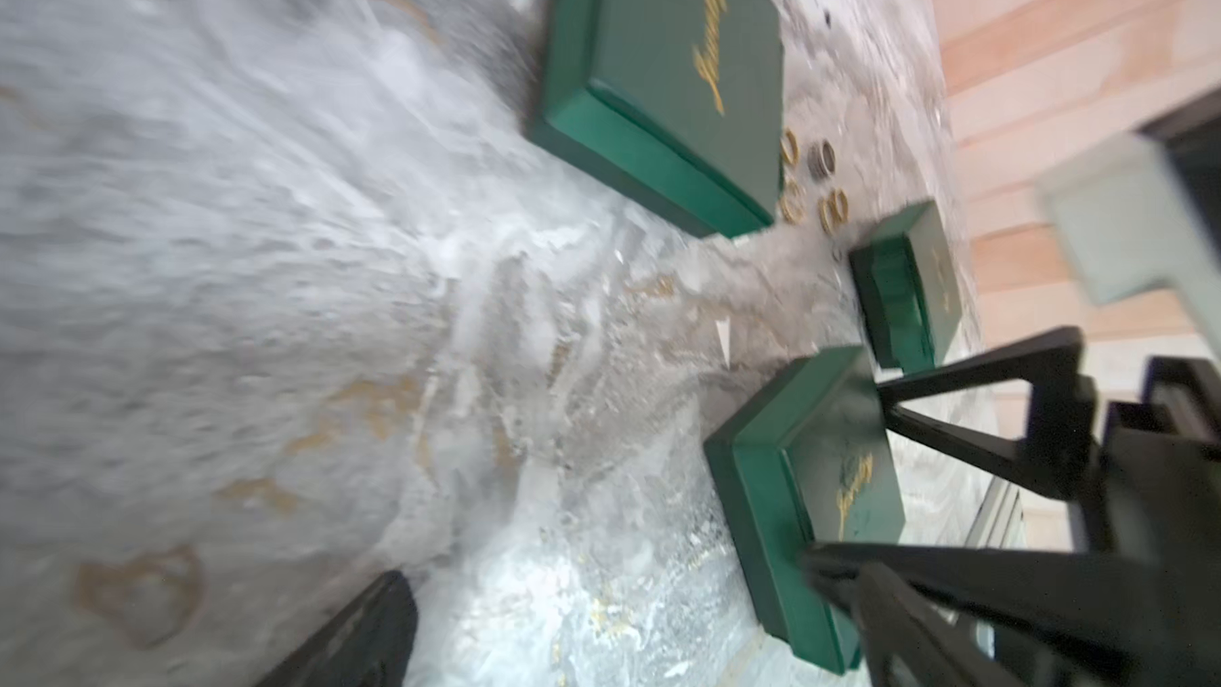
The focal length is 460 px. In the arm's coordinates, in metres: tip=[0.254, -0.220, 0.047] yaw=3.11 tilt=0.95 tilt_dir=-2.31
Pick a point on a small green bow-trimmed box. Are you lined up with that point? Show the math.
Small green bow-trimmed box: pixel (800, 457)
Where the gripper would land if it went straight down: (543, 555)
Offset right in the picture ≈ 0.075 m
Offset up in the picture ≈ 0.022 m
Picture right, in the arm's axes = (cos(yaw), sin(yaw)) = (cos(3.11), sin(3.11)) = (-1.000, 0.032)
Picture up, in the arm's axes = (-sin(yaw), cos(yaw)) = (-0.032, -1.000)
Move = offset right × picture right + offset up × picture up = 0.075 × (-1.000, 0.032) + 0.022 × (-0.032, -1.000) = (-0.076, -0.020) m
New position = tip + move = (0.254, -0.220) + (-0.076, -0.020) = (0.178, -0.240) m
Distance to move = √((-0.076)² + (-0.020)²) = 0.079 m
Lined up (within 0.02 m)? 0.079 ≥ 0.02, so no
